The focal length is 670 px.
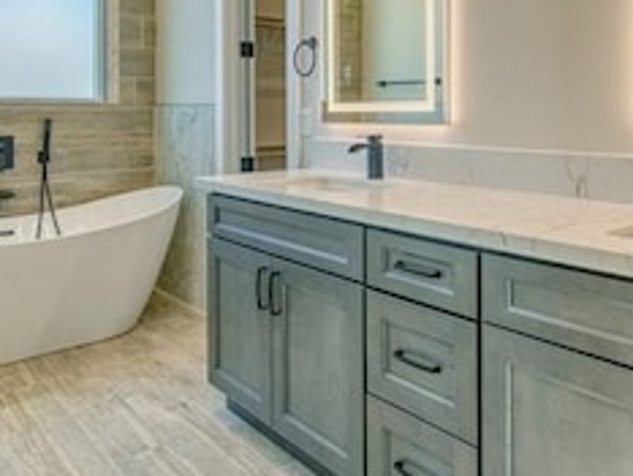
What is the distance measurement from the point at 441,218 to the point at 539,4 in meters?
0.81

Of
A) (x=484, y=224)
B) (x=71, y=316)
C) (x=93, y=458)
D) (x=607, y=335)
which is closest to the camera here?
(x=607, y=335)

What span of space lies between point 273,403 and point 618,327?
1.29 metres

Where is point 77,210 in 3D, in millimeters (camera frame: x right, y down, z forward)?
(-1360, -199, 3947)

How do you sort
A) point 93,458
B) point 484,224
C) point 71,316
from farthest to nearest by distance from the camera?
point 71,316 > point 93,458 > point 484,224

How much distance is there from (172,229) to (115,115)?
2.94 ft

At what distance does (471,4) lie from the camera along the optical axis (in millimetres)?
2108

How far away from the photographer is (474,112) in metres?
2.17

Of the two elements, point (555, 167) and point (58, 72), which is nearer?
point (555, 167)

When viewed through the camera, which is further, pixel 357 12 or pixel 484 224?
pixel 357 12

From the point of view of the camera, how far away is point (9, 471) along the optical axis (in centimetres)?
235

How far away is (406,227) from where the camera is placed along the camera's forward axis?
5.49 feet

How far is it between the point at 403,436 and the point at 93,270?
1953 millimetres

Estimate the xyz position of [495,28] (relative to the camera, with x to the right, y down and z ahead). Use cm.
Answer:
(59, -68, 204)

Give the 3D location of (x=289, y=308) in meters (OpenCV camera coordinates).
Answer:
(-0.08, 0.19, 2.16)

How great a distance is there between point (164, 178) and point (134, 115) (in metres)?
0.44

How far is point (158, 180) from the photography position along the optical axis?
4.18 metres

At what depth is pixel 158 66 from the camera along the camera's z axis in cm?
409

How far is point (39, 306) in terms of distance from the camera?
10.4 feet

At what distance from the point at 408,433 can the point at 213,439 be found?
3.08ft

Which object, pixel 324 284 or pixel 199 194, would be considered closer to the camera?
pixel 324 284

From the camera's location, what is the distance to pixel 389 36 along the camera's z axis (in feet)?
8.13

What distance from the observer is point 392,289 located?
1.76 metres
